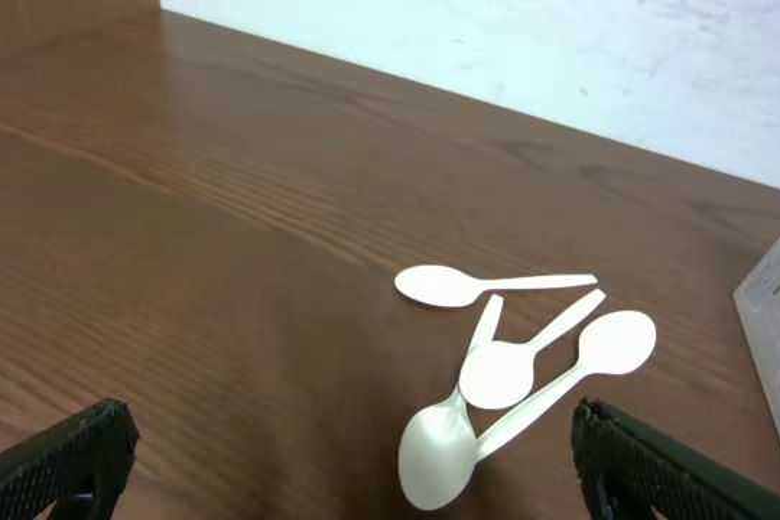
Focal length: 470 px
Input: How far forward is the white handle near <533, 406>, measured from the fingertips along where the gripper points?
A. 0.036 m
B. 0.069 m
C. 0.131 m
Output: C
Input: left or right to line up w/ the white handle near <533, 406>?
A. left
B. right
Output: B
